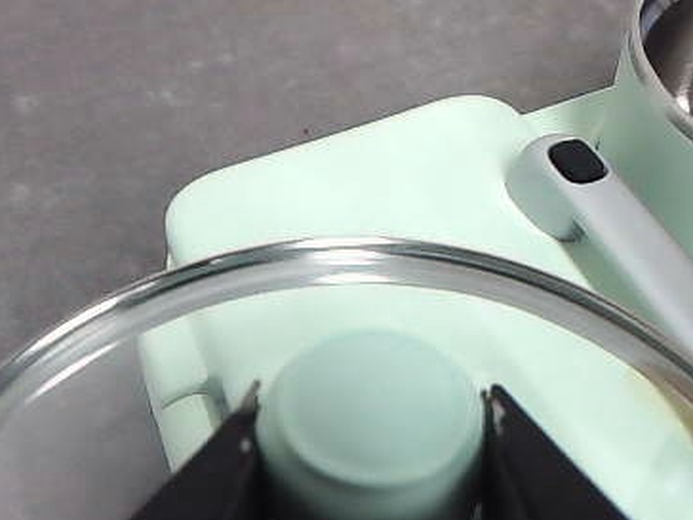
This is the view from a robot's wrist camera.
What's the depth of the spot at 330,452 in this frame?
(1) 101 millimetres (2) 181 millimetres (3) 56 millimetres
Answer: 1
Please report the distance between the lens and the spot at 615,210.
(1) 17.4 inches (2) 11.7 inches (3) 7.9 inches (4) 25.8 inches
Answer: 2
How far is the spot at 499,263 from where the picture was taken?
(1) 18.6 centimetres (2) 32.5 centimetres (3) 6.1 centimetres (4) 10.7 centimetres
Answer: 1
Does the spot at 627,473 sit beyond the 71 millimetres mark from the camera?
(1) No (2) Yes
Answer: 2
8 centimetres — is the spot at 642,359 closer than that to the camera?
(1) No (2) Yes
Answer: 1
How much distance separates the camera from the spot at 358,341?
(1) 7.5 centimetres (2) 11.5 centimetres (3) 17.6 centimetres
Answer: 2
